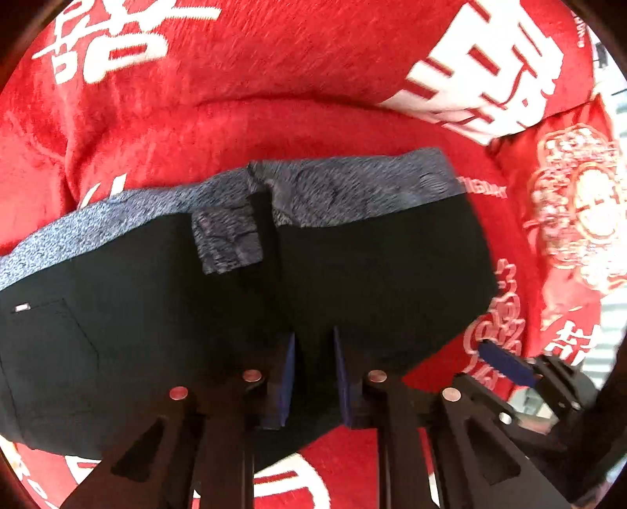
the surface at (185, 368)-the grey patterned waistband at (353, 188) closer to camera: the surface at (185, 368)
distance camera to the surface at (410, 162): 21.8cm
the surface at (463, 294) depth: 20.3cm
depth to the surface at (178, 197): 16.6cm
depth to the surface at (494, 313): 25.5cm
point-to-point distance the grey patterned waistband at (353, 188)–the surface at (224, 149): 12.2cm
